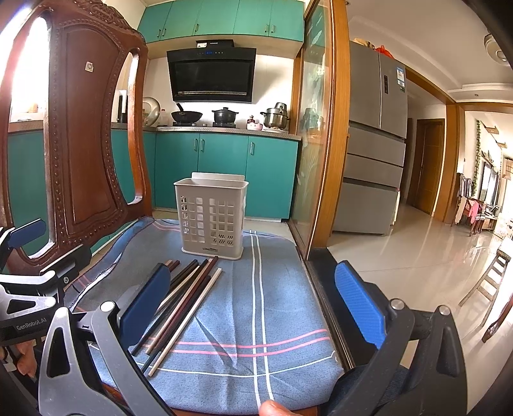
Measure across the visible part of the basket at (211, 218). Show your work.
Physical size ≈ 13.9 cm
Edge pixels: (177, 213), (244, 218)
Size in the image = √((244 − 177)² + (218 − 213)²) = 67 px
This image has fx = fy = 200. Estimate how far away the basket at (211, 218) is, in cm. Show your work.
Distance = focal length × physical size ÷ size in the image = 200 × 13.9 ÷ 67 = 41.5 cm
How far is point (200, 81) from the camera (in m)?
1.700
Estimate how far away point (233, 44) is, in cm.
151.1
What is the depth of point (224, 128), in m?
1.528
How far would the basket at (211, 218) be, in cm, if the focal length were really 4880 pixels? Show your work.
Distance = focal length × physical size ÷ size in the image = 4880 × 13.9 ÷ 67 = 1012.4 cm
